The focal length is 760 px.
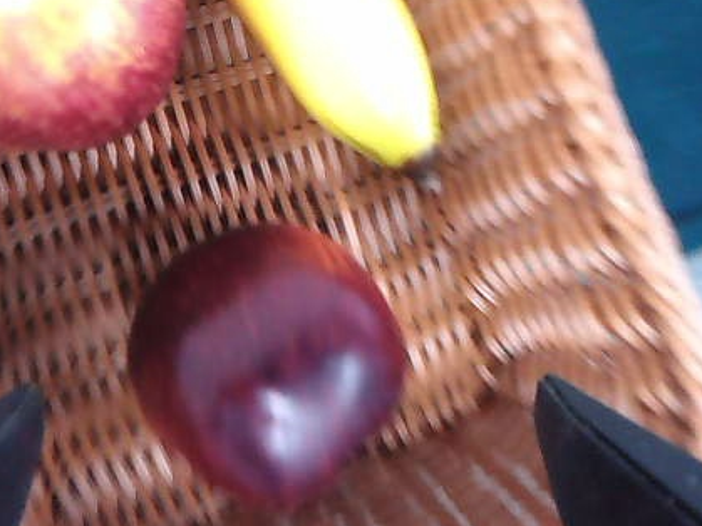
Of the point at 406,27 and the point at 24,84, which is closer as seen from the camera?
the point at 24,84

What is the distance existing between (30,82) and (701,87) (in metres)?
0.204

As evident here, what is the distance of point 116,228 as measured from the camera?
209mm

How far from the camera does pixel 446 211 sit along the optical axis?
0.220 m

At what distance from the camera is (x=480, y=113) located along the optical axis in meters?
0.200

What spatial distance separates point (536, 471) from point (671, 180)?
106 millimetres

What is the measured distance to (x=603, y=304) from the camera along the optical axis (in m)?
0.190

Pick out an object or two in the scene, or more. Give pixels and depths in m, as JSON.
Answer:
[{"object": "wicker basket", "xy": [547, 235], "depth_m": 0.197}, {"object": "plum", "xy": [268, 360], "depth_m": 0.154}]

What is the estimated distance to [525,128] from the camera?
7.55 inches

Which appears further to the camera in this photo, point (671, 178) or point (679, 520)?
point (671, 178)

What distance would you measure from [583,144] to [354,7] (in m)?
0.063

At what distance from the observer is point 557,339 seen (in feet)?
0.679

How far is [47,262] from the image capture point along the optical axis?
204mm

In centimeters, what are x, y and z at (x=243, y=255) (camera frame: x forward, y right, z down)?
(16.7, -2.4, -0.2)

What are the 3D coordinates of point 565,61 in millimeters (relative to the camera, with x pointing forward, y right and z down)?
(179, 50, -47)

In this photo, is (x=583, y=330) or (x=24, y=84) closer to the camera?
(x=24, y=84)

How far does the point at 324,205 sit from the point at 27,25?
0.100 meters

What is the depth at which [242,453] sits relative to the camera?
0.516 feet
